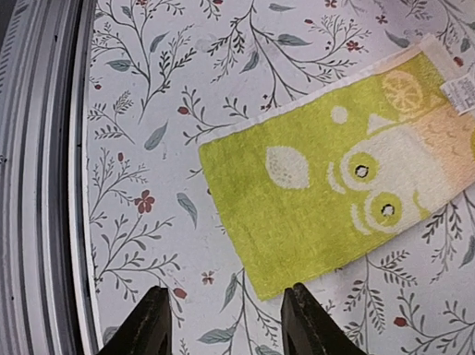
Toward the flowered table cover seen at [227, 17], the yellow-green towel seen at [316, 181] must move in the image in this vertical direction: up.
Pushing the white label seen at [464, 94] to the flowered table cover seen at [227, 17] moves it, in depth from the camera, farther
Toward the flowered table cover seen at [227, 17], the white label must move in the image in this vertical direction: up.
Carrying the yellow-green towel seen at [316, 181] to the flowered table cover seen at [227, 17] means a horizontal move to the left in the frame.
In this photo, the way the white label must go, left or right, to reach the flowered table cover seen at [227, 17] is left.
